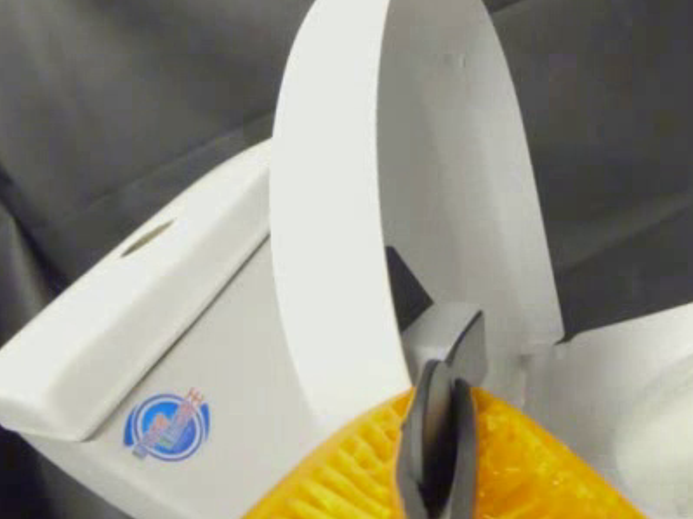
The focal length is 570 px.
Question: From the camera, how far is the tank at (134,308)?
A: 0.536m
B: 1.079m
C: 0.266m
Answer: C: 0.266m

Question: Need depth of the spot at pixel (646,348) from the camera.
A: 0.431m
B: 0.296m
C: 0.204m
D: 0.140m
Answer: A: 0.431m

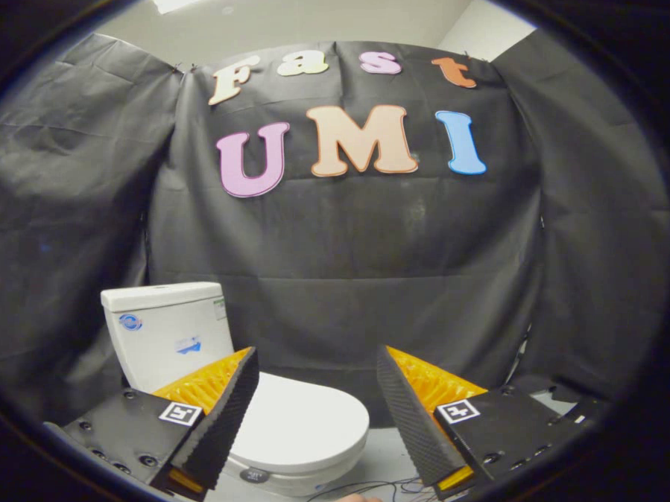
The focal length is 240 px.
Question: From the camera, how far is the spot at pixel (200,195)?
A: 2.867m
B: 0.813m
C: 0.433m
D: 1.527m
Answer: B: 0.813m

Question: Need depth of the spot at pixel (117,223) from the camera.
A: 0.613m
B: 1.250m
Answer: A: 0.613m

